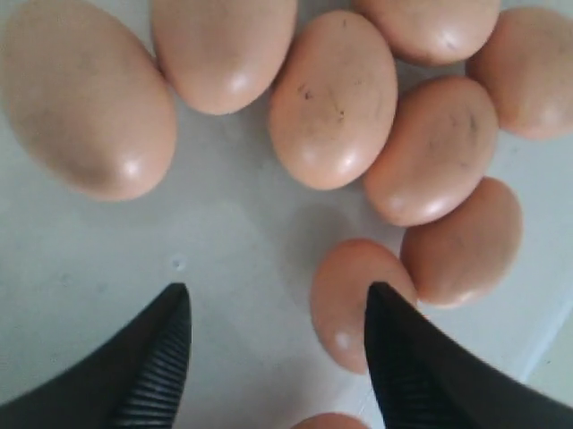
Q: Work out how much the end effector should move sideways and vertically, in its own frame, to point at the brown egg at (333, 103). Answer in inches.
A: 0.6 in to the right, 2.0 in up
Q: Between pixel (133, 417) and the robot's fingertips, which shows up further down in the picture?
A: pixel (133, 417)
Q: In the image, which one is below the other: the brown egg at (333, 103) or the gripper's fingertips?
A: the gripper's fingertips
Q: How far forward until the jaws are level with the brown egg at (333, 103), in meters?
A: 0.034 m
